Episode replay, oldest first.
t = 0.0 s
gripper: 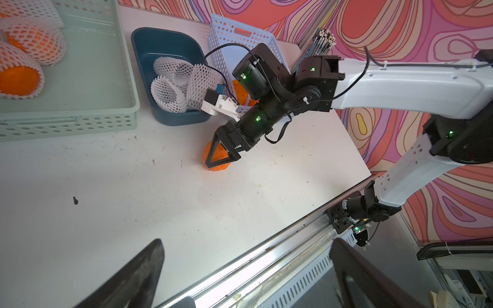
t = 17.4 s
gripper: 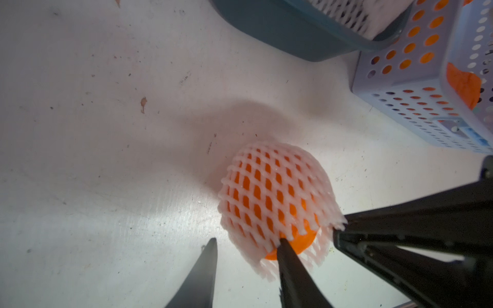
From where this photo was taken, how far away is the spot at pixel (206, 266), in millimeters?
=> Roughly 73 millimetres.
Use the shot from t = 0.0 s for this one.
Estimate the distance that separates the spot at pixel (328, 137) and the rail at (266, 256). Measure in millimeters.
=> It comes to 494 millimetres.
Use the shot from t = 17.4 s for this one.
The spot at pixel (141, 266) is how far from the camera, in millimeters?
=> That's 134 millimetres.
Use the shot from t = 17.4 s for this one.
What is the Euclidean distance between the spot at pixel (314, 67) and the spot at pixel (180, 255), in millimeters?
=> They're about 211 millimetres apart.
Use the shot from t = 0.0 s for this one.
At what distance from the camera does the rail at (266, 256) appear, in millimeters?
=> That's 387 millimetres.
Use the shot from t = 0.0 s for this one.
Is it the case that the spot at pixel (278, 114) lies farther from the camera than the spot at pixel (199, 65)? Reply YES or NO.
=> NO.
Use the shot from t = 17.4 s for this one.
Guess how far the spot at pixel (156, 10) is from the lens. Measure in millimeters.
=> 119 millimetres from the camera.
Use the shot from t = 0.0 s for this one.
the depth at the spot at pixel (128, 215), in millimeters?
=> Approximately 309 millimetres.
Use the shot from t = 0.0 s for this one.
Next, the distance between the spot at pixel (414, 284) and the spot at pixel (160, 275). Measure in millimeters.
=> ~769 millimetres
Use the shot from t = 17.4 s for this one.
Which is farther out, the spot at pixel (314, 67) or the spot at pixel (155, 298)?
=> The spot at pixel (314, 67), it's more distant.
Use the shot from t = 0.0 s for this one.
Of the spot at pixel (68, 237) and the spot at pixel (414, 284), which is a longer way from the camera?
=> The spot at pixel (414, 284), by depth.
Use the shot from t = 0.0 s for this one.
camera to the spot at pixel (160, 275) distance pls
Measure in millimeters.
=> Estimated at 296 millimetres.
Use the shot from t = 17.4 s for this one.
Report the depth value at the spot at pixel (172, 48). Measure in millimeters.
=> It's roughly 126 millimetres from the lens.
